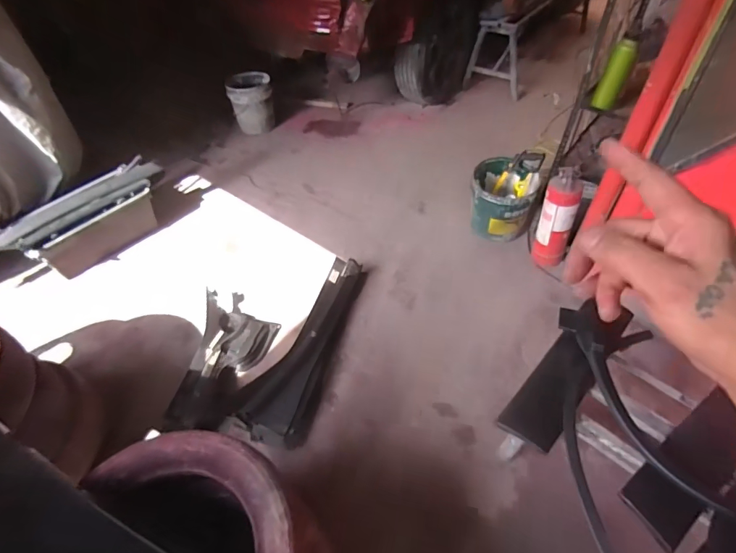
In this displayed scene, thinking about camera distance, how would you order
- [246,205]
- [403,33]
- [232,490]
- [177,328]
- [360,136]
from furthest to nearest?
[360,136] > [403,33] > [246,205] > [177,328] > [232,490]

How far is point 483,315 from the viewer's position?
1.805 m

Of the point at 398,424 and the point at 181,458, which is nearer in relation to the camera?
the point at 181,458

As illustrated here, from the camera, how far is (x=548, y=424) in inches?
42.81

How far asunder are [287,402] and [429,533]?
617mm

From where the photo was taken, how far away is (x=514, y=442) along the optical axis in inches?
52.16

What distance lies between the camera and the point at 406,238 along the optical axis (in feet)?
7.746

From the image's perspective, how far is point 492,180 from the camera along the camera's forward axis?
201.7cm

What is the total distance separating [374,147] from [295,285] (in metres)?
1.253

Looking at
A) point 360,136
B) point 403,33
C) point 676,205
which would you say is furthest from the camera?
point 360,136

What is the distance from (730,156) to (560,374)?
2.627 feet

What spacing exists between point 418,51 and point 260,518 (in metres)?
2.542

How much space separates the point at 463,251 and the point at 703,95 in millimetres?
1177

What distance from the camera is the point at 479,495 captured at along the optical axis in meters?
1.359

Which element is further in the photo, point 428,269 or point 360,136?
point 360,136

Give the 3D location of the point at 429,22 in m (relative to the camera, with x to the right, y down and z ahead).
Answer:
(0.363, -1.491, 2.444)

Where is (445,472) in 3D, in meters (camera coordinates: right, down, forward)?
(0.263, 0.660, 1.433)

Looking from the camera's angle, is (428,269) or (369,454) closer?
(369,454)

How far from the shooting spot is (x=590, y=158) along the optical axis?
188.4 centimetres

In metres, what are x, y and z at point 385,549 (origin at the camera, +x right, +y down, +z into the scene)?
(0.054, 0.840, 1.313)

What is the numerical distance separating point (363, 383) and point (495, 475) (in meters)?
0.544

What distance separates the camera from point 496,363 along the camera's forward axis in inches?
64.13

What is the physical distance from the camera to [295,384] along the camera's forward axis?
151.4 centimetres
